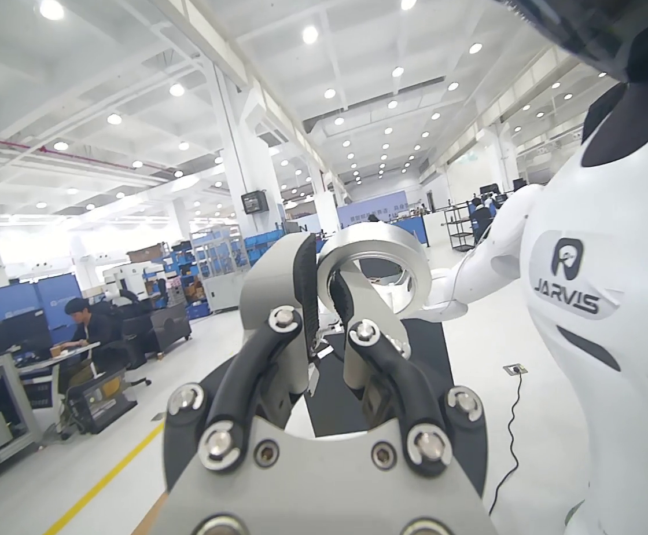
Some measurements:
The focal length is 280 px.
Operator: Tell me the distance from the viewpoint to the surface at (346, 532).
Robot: In this image, the depth of the surface at (346, 532) is roughly 0.05 m.
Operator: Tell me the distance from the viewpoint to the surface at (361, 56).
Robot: In this image, the depth of the surface at (361, 56) is roughly 5.32 m.
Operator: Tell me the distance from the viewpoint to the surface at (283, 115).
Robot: In this image, the depth of the surface at (283, 115) is roughly 6.50 m.
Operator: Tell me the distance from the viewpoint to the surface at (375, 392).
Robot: In this image, the depth of the surface at (375, 392) is roughly 0.08 m.
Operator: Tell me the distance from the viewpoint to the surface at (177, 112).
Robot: In this image, the depth of the surface at (177, 112) is roughly 5.38 m.
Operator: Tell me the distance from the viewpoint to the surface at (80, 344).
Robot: In this image, the depth of the surface at (80, 344) is roughly 2.76 m.
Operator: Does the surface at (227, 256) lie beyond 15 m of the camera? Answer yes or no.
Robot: No.
